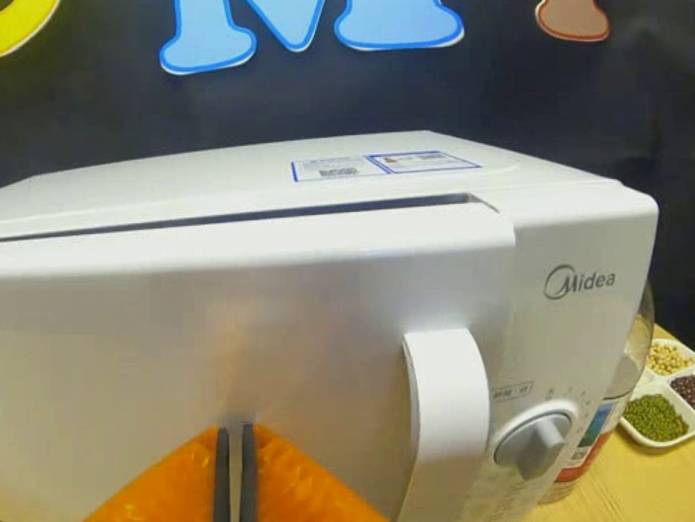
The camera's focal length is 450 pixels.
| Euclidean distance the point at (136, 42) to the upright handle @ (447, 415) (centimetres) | 52.9 |
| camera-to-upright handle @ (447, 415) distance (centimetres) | 10.8 |
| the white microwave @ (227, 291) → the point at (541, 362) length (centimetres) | 11.1 |
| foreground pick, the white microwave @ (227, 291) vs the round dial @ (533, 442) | white microwave |
